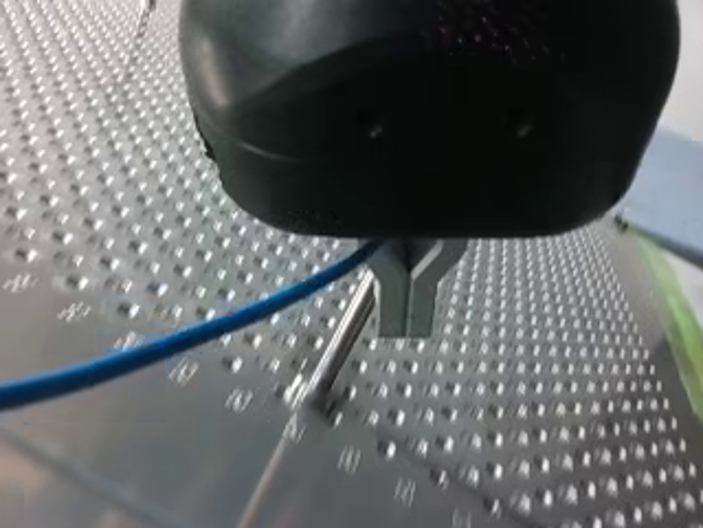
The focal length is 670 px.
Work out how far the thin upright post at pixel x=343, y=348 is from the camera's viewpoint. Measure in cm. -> I'd say 22.3 centimetres.
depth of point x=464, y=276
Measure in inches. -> That's 15.8 inches.
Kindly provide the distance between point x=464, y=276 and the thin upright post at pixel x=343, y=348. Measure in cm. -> That's roughly 19.3 centimetres.
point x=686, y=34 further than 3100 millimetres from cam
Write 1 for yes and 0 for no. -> 0
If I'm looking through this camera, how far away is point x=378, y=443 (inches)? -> Depth: 8.8 inches.
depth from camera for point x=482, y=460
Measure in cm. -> It's about 24.0 centimetres away.
